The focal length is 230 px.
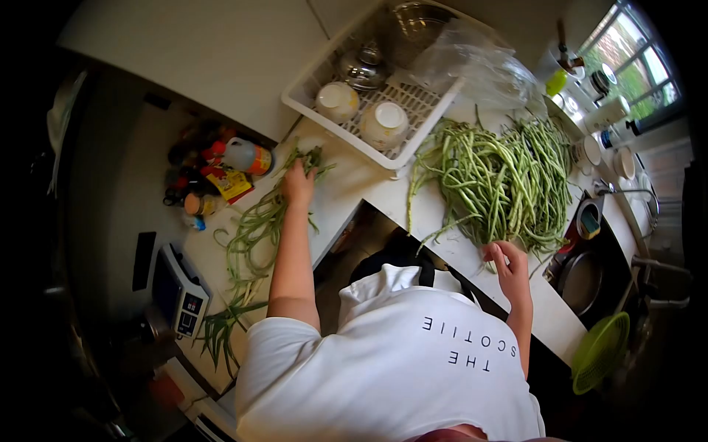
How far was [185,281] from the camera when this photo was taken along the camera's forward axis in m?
0.66

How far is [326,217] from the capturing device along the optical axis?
1.986ft

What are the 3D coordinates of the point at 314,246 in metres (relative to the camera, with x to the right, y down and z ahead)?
(-0.112, 0.082, 0.611)

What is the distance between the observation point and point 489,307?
46.8 centimetres

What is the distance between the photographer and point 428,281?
40.9 cm

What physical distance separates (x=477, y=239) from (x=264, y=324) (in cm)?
49.8

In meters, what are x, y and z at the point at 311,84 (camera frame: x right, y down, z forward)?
(-0.119, -0.361, 0.531)

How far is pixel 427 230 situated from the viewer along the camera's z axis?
553mm

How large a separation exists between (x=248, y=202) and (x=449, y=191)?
0.59 meters

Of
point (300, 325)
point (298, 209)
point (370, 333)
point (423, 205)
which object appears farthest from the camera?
point (423, 205)

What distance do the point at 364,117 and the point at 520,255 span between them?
423 millimetres

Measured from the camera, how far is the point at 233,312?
68.4 centimetres

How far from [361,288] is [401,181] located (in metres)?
0.28

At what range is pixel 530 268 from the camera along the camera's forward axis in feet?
1.55

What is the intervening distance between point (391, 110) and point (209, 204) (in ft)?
2.14

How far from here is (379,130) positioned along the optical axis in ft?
1.50

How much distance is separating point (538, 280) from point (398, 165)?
0.52 metres

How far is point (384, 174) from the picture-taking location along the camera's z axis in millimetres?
581

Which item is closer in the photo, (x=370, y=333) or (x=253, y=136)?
(x=370, y=333)

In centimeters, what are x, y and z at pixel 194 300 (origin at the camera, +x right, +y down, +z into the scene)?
(-62.2, 32.3, 67.0)

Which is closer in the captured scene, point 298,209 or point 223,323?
point 298,209

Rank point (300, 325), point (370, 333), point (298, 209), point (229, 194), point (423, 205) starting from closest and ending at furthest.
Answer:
point (370, 333), point (300, 325), point (298, 209), point (423, 205), point (229, 194)

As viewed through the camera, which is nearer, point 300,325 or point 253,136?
point 300,325
